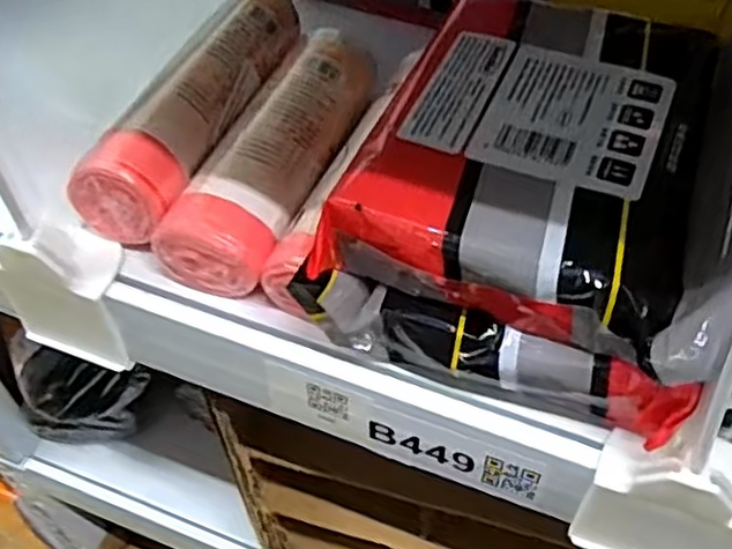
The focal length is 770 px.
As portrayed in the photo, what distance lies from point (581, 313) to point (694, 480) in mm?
69

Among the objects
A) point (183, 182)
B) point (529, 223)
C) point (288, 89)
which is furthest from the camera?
point (288, 89)

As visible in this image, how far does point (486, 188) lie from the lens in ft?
0.900

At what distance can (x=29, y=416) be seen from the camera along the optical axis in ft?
1.969

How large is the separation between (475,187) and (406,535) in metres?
0.296

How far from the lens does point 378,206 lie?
275mm

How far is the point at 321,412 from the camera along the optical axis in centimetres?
33.5

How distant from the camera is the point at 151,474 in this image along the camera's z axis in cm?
65.0

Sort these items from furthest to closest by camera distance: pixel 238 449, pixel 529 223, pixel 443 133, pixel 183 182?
pixel 238 449, pixel 183 182, pixel 443 133, pixel 529 223

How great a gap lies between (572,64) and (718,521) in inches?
7.32

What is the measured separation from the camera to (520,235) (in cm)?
26.0

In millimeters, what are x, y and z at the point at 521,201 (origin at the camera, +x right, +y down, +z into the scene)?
(55, -25, 269)

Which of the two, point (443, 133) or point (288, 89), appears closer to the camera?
point (443, 133)

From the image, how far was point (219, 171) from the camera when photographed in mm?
339

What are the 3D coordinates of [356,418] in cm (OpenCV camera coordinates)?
(-0.4, 6.2, 32.8)

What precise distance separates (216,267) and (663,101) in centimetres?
19.1

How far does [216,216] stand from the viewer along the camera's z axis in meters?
0.324

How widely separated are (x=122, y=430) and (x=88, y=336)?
27.9cm

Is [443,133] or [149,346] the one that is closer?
[443,133]

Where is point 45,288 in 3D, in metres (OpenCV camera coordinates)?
(-0.138, 0.007, 0.344)

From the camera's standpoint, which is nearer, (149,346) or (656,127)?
(656,127)

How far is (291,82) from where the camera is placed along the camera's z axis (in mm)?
382

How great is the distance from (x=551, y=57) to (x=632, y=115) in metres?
0.046
